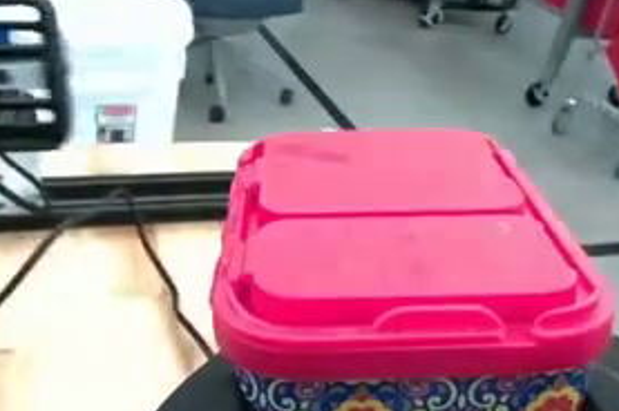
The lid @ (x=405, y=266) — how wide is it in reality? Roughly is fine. 42 millimetres
